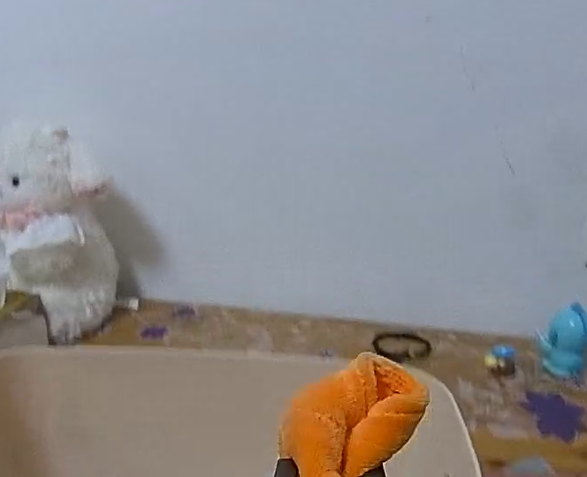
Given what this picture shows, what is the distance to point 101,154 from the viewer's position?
28.60 inches

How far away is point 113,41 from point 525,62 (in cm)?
42.8

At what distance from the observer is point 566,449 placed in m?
0.482

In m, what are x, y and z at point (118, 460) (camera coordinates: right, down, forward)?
(-0.119, 0.145, 0.412)

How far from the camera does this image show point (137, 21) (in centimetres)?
67.0

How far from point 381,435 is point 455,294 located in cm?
57.4

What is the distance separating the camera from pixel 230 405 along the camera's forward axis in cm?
39.4

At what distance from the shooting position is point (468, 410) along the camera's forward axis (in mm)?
539

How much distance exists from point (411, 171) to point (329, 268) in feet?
0.456

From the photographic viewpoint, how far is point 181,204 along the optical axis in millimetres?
723

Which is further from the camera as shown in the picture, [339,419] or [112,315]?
[112,315]

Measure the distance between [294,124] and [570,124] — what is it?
27.6cm

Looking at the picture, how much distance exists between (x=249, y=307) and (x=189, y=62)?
281 mm

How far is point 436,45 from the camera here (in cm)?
61.1

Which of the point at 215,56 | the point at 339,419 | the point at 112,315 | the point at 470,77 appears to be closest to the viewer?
the point at 339,419

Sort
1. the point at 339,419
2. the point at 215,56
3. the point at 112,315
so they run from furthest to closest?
the point at 112,315
the point at 215,56
the point at 339,419

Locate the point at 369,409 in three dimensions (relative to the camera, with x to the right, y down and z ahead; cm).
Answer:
(1.6, 3.7, 13.7)

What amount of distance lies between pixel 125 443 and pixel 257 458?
0.089 meters

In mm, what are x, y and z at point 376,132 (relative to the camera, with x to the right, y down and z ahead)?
(81, -107, 652)

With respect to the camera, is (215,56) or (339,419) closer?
(339,419)

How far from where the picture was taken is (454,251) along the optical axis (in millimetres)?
670

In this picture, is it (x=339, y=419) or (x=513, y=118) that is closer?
(x=339, y=419)

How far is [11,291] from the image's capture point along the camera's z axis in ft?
1.999
